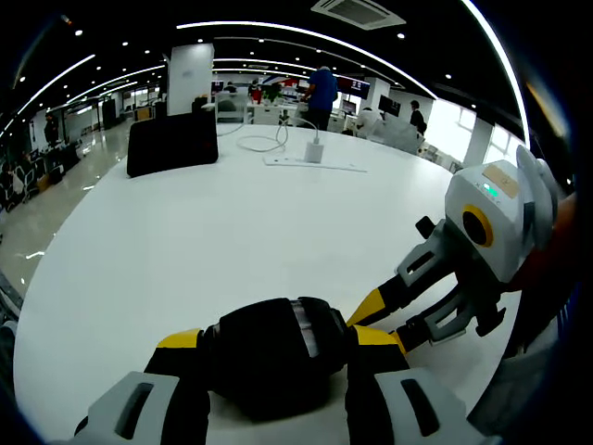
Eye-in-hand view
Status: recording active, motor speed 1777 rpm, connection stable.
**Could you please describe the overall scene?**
The scene is a spacious indoor office with a dark ceiling and bright strip lights, viewed through a wide-angle lens. A large white table occupies the foreground, where yellow-tipped grippers are positioned around a dark object. Several people and workstations are visible in the background.

**Which one is farther, camera-wise: the point at (x=298, y=77) or the point at (x=296, y=260)? Answer in a sentence.**
It's the point at (x=298, y=77).

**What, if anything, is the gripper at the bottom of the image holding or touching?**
The gripper is holding a dark, rounded object with a lighter band between its yellow fingertips.

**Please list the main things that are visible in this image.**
The image shows a white table, grippers with yellow fingertips, a dark object, a black rectangular item, a white power strip with a cable, and several people in the background.

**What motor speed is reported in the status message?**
The reported motor speed is 1777 rpm.

**Determine whether the point seen at (x=279, y=357) or the point at (x=175, y=233) is closer to the camera. Answer in a sentence.**
Pretty sure it's the point seen at (x=279, y=357).

